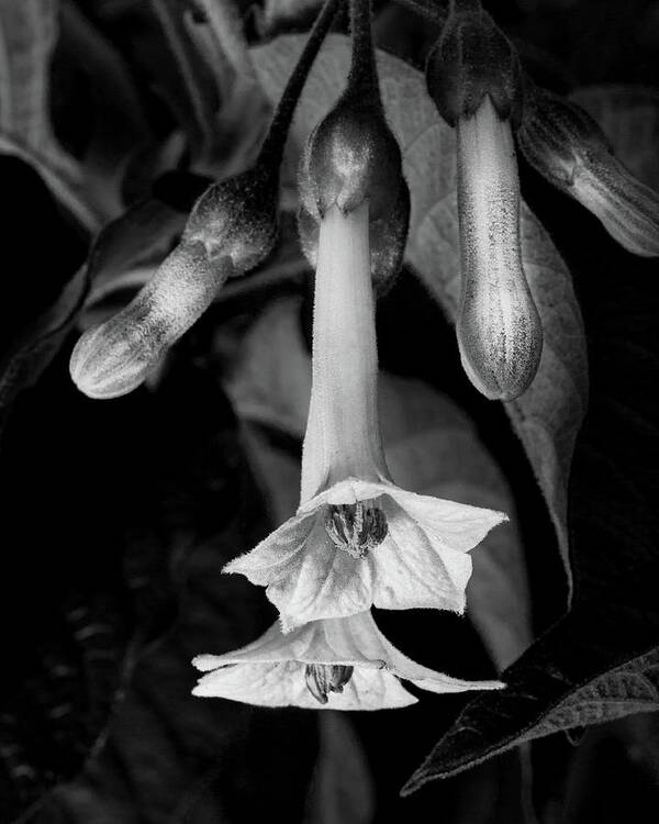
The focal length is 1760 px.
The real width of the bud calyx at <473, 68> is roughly 1 centimetre.
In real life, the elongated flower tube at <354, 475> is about 4 centimetres long.
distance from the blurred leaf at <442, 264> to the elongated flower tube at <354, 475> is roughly 4 centimetres
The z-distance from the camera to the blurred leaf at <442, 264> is 20 centimetres.
